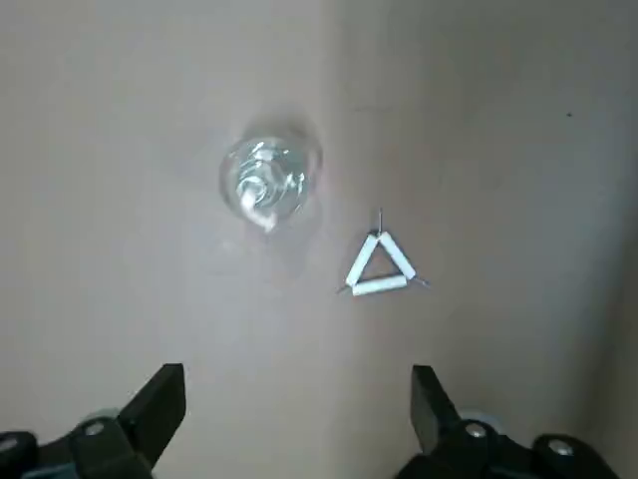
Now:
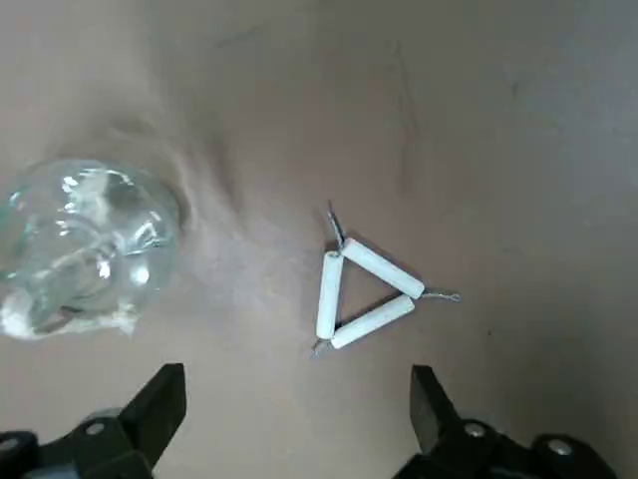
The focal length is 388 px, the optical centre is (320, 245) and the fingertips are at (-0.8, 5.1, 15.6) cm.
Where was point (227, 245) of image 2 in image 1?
[320, 213]
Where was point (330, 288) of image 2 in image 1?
[364, 255]
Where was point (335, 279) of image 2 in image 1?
[368, 252]
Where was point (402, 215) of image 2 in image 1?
[417, 229]
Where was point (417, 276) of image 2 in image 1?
[413, 267]
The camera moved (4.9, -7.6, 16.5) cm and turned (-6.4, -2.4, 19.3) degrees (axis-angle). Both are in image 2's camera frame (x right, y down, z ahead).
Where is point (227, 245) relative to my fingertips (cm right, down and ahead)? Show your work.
Same point in image 1: (320, 213)
Lens distortion: small
With the camera's turn undone = (320, 213) rotated by (6.4, 2.4, -19.3) degrees = (318, 169)
Shift in x = 318 - 227 = 91 px
Pixels from centre = 318 - 320 = -2 px
Depth = (focal length × move right - pixels from centre × move ahead) / shift = (388 × 4.9 - (-2) × 16.5) / 91 = (1901.2 - (-33)) / 91 = 1934.2 / 91 = 21.3 cm
Right of the camera = (x - centre x) × depth / focal length = (227 - 320) × 21.3 / 388 = -5.1 cm
Down from the camera = (y - centre y) × depth / focal length = (245 - 245) × 21.3 / 388 = 0.0 cm
Offset = (right, down, depth) - fingertips = (-5.1, 0.0, 21.3) - (-0.8, 5.1, 15.6) = (-4.3, -5.1, 5.7) cm
Is that point where the fingertips would close? no
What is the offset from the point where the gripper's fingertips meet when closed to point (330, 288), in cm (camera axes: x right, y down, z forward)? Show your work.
Same point in image 1: (364, 255)
Lens distortion: small
With the camera's turn undone = (364, 255) rotated by (6.4, 2.4, -19.3) degrees = (374, 194)
Shift in y = 194 - 288 = -94 px
Pixels from centre = 194 - 245 = -51 px
Depth = (focal length × move down - pixels from centre × move ahead) / shift = (388 × (-7.6) - (-51) × 16.5) / (-94) = (-2948.8 - (-841.5)) / (-94) = -2107.3 / (-94) = 22.4 cm
Right of the camera = (x - centre x) × depth / focal length = (330 - 320) × 22.4 / 388 = 0.6 cm
Down from the camera = (y - centre y) × depth / focal length = (288 - 245) × 22.4 / 388 = 2.5 cm
Offset = (right, down, depth) - fingertips = (0.6, 2.5, 22.4) - (-0.8, 5.1, 15.6) = (1.4, -2.6, 6.8) cm
Is that point where the fingertips would close? no
